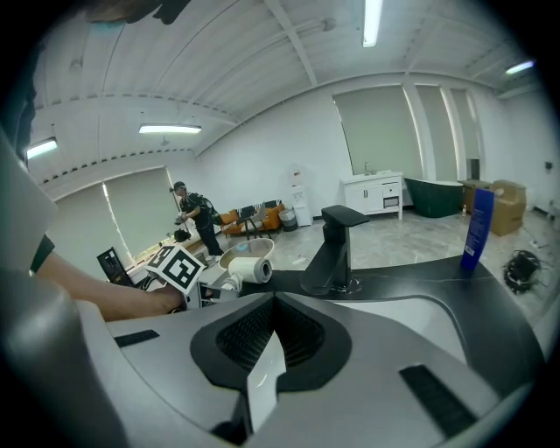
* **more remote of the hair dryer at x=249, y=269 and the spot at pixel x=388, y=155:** The spot at pixel x=388, y=155.
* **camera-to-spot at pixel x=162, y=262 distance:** 0.6 ft.
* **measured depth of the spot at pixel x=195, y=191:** 11.3 ft.
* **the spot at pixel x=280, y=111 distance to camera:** 7.2 ft.
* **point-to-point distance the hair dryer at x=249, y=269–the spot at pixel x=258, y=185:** 9.7 ft.
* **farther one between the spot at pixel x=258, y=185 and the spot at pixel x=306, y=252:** The spot at pixel x=258, y=185.
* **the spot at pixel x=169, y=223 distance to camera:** 9.5 ft.
